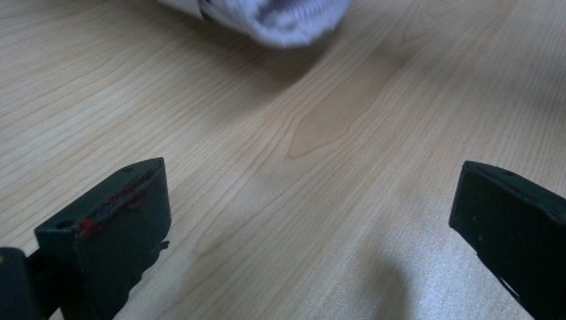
Could you estimate how far the surface at (391, 287) is from the camera? Use cm. Just the number.
10.6
Work out how far the surface at (539, 303) is from the surface at (175, 216). Use cm. Just the number.
11.4
What is the direct line distance between the surface at (263, 296) and the surface at (391, 287)? Use cm. Just the number.
4.7
